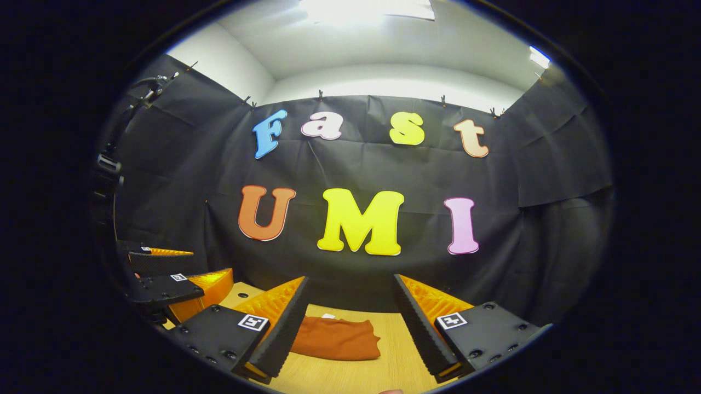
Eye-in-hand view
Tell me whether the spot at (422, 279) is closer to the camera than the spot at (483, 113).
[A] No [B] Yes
B
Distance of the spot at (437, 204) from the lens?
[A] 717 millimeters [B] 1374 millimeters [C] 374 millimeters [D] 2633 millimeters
A
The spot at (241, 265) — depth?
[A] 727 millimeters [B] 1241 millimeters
A
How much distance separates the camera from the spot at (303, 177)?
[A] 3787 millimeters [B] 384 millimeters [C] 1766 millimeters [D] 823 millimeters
D
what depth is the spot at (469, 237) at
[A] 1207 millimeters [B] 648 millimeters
B
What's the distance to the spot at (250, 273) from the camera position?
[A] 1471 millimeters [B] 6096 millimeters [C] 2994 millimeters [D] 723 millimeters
D
